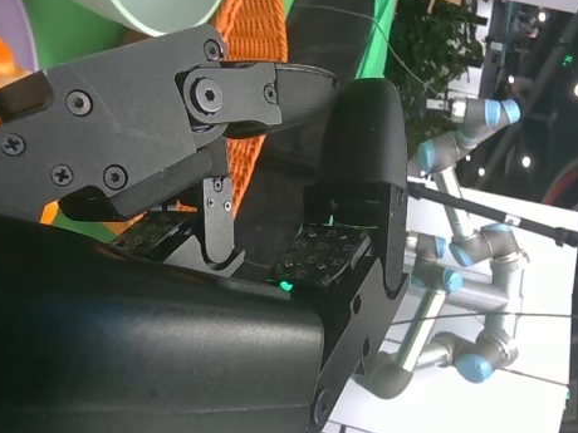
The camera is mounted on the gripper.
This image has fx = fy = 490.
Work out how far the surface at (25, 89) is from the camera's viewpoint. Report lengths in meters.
The surface at (25, 89) sits about 0.095 m away.
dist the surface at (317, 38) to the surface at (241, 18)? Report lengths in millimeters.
Around 719 mm.
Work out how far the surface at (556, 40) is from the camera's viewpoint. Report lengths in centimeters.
Estimated at 518.9 cm.
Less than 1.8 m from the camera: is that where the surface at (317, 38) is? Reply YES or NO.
YES
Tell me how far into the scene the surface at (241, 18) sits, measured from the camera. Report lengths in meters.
0.500 m from the camera.
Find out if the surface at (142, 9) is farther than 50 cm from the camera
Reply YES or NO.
NO
